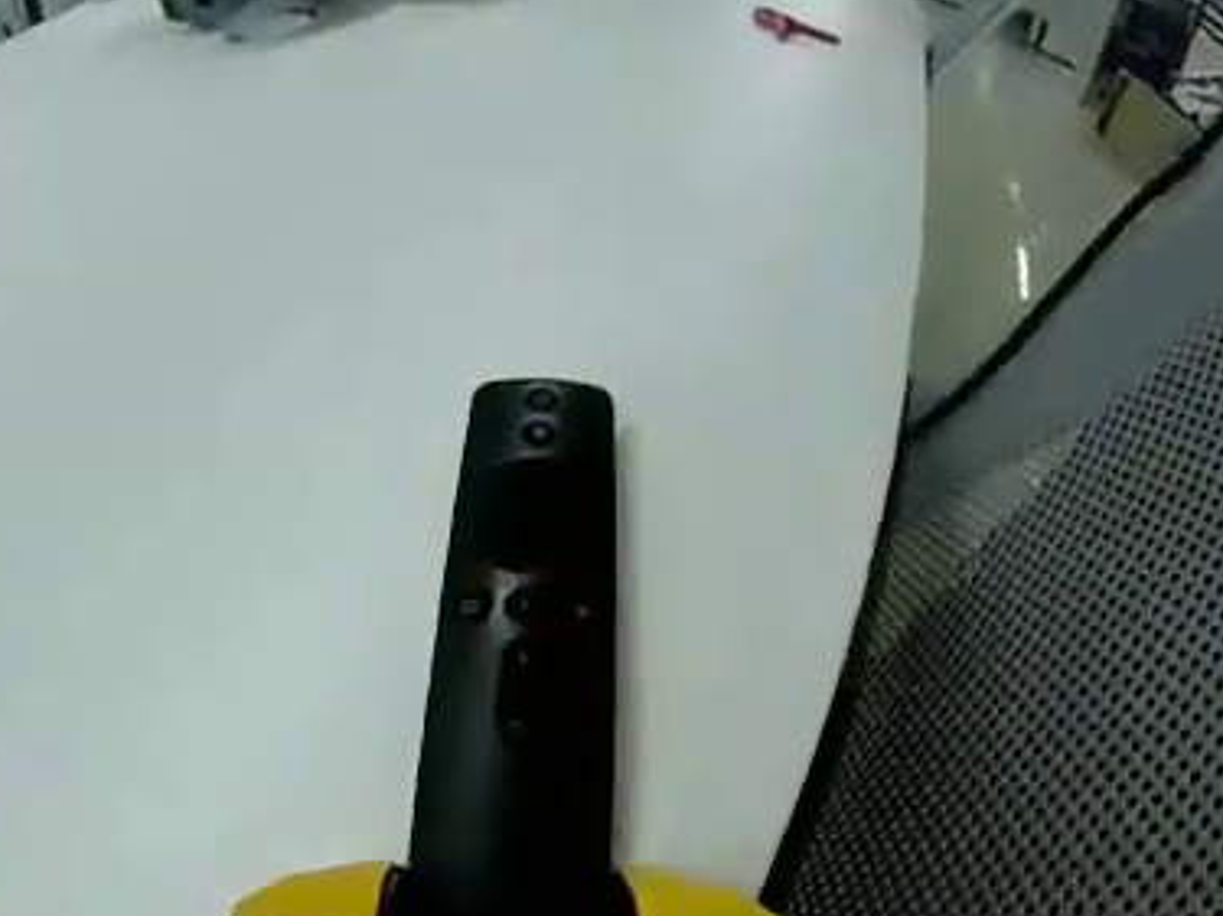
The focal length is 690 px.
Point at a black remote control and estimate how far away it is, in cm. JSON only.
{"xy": [500, 907], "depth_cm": 10.4}
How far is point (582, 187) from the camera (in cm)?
26.5
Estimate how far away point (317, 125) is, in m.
0.302
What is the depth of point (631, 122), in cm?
31.0
